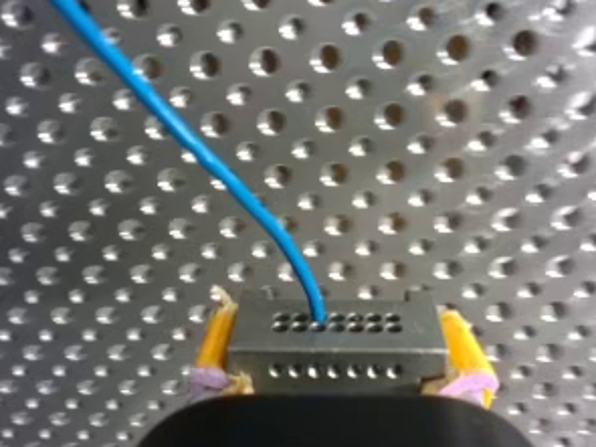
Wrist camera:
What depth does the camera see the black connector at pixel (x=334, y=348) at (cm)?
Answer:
11.3 centimeters
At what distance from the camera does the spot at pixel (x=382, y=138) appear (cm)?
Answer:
20.6 centimeters
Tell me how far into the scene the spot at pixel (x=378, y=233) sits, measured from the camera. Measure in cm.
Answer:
22.3 centimeters
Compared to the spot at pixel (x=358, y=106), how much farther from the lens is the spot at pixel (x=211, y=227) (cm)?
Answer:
3.1 centimeters
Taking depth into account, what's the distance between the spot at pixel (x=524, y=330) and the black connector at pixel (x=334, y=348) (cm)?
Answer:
15.1 centimeters
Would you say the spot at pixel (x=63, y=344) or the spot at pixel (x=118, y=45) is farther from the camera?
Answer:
the spot at pixel (x=63, y=344)
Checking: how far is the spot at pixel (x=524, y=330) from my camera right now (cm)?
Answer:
23.8 centimeters
